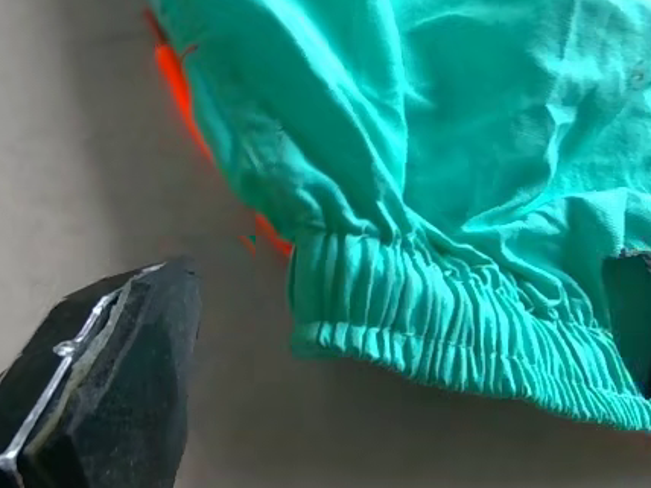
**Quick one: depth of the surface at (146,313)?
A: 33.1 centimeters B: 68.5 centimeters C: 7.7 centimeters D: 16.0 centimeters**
C: 7.7 centimeters

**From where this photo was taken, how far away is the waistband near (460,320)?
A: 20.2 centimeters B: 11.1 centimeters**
B: 11.1 centimeters

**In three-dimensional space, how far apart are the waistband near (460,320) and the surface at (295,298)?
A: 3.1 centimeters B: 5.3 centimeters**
A: 3.1 centimeters

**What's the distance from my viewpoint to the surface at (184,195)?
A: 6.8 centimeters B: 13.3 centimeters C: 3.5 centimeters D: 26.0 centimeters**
B: 13.3 centimeters

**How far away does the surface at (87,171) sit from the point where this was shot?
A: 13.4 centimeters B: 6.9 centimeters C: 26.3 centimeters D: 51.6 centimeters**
A: 13.4 centimeters

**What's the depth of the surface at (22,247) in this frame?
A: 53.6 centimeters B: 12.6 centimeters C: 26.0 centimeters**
B: 12.6 centimeters

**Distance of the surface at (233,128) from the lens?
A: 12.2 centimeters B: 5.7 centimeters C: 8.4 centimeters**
A: 12.2 centimeters

